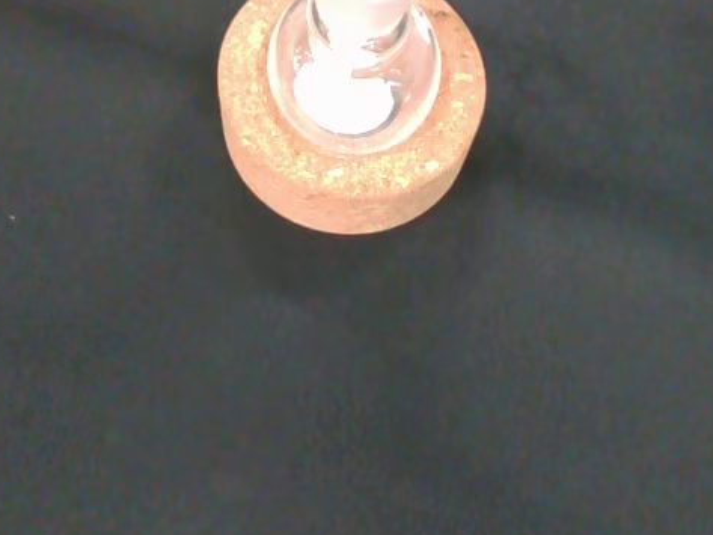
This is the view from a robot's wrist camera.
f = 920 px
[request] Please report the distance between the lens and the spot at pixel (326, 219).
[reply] It's roughly 269 mm from the lens.
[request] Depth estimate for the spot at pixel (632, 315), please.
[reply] Looks like 277 mm.
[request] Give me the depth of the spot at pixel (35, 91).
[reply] That's 287 mm.
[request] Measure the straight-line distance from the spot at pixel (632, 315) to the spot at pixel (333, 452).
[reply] The distance is about 99 mm.
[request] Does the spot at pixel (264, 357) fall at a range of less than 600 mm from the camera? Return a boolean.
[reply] true
